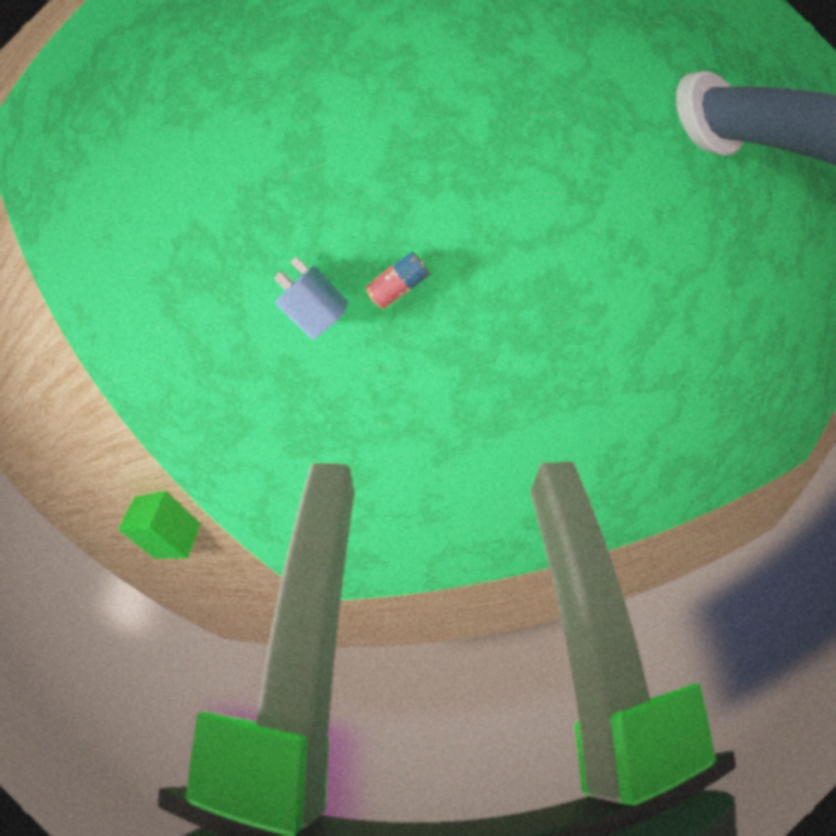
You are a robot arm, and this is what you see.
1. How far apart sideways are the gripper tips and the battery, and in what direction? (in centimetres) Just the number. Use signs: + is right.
-2.4
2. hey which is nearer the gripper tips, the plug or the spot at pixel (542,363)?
plug
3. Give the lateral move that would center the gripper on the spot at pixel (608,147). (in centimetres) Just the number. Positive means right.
+15.8
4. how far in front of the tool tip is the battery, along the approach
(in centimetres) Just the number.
20.1
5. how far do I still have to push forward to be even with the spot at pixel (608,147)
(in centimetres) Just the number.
23.0
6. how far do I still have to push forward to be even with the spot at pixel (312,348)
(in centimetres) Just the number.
22.5
